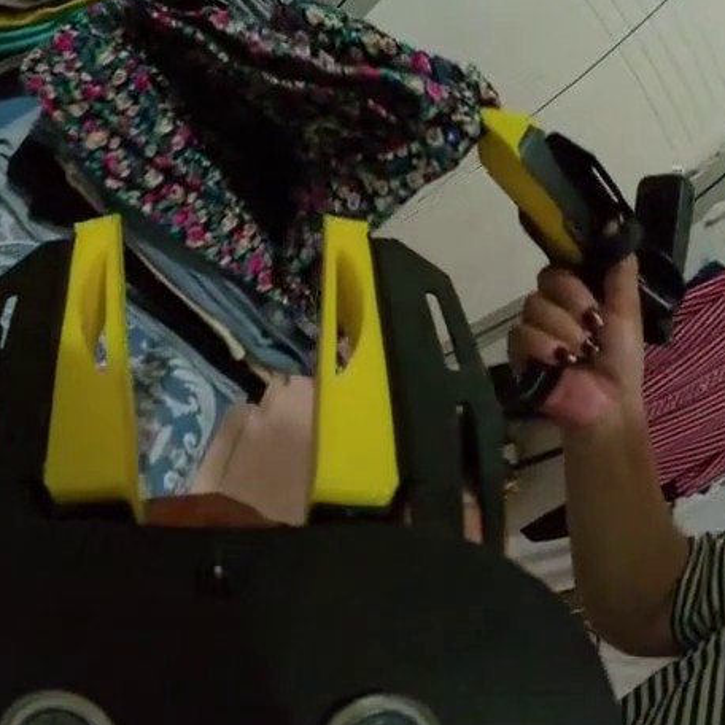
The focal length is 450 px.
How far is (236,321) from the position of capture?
1.447ft

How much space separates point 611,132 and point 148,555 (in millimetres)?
1651

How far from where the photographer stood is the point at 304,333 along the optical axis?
469 mm

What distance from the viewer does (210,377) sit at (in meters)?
0.528

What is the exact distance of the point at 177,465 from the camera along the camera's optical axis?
464 millimetres

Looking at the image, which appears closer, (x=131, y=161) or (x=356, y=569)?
(x=356, y=569)

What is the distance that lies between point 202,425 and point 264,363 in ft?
0.348

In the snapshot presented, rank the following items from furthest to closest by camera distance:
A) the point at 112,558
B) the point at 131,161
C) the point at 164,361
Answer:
the point at 164,361, the point at 131,161, the point at 112,558

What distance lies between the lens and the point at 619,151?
1307 millimetres

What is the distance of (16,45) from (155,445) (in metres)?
0.495

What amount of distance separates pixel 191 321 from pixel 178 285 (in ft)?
0.286

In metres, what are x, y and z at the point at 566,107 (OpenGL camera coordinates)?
(0.694, 0.721, -1.206)

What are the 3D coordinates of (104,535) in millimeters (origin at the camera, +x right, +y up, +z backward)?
(-32, -26, -53)

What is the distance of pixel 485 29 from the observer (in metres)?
1.035

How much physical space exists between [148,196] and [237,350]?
0.207 metres

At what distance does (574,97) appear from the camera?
1.181 m

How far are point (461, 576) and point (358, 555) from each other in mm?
16

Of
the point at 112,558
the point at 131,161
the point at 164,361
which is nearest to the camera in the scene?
the point at 112,558

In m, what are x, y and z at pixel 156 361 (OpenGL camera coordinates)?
(-0.235, -0.007, -0.483)

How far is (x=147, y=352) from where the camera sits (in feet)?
1.562

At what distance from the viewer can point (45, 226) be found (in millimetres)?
383

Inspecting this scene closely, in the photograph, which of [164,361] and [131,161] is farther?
[164,361]

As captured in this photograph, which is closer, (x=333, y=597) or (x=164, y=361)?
(x=333, y=597)
